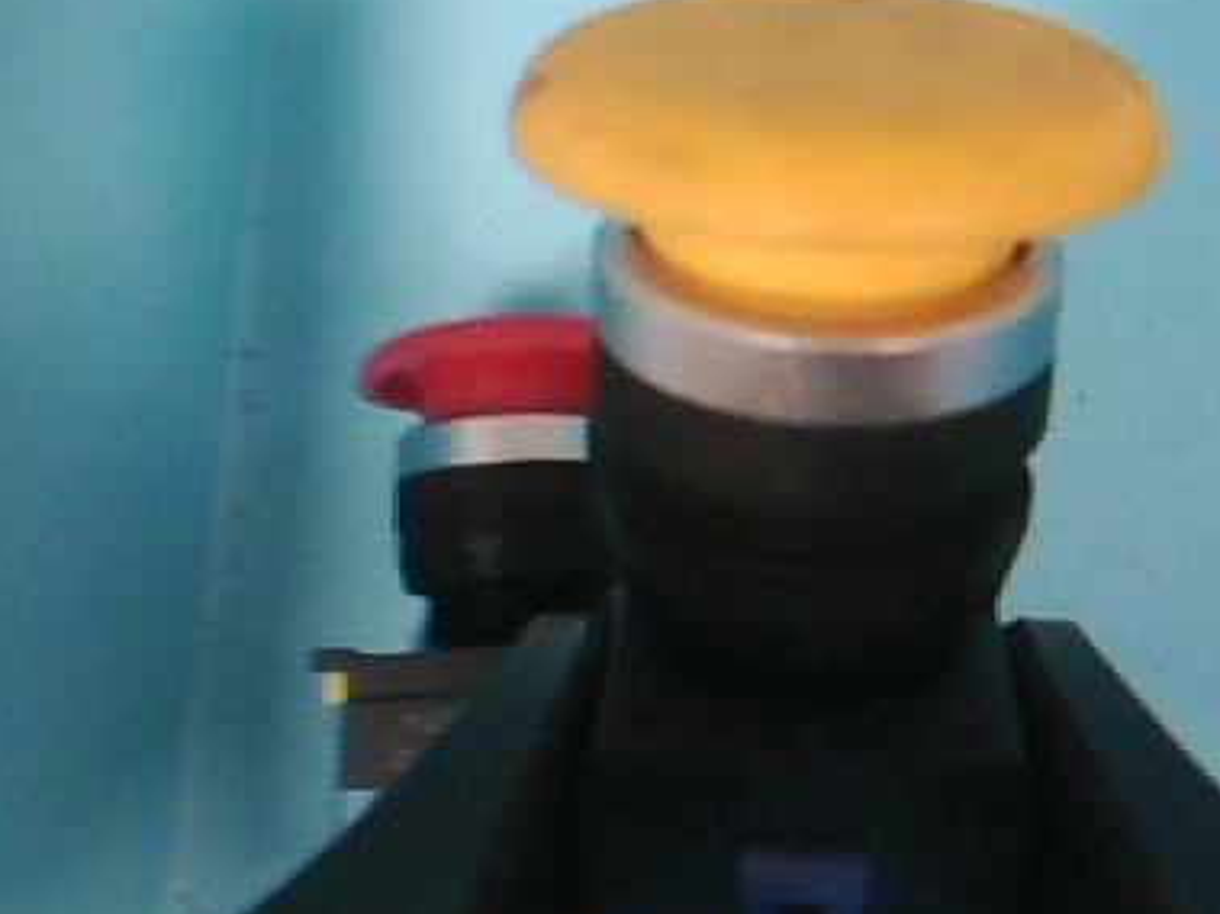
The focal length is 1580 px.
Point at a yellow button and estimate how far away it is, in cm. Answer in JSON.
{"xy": [832, 181], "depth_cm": 8.1}
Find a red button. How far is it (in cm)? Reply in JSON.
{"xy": [474, 442], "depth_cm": 18.2}
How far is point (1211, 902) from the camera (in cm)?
7.8
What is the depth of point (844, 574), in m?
0.094
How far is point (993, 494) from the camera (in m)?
0.097
